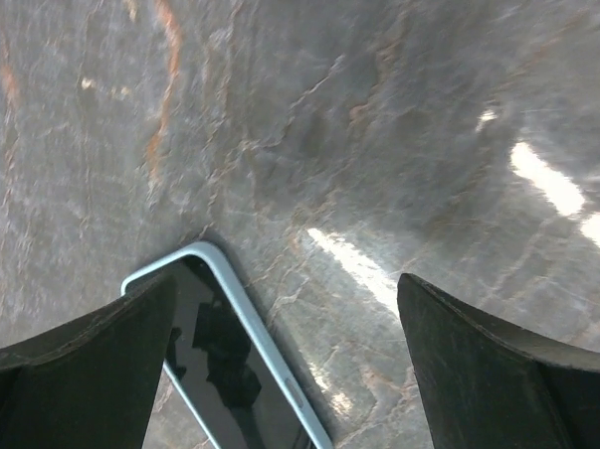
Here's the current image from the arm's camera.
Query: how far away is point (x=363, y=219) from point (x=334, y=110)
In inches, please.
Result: ~1.9in.
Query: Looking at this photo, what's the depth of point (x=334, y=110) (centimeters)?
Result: ~16.5cm.
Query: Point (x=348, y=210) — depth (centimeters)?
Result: ~17.8cm.
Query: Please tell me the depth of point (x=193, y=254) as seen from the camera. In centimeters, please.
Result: ~19.9cm.
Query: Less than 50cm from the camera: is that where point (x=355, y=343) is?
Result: Yes.
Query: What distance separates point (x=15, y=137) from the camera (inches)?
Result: ~9.0in.
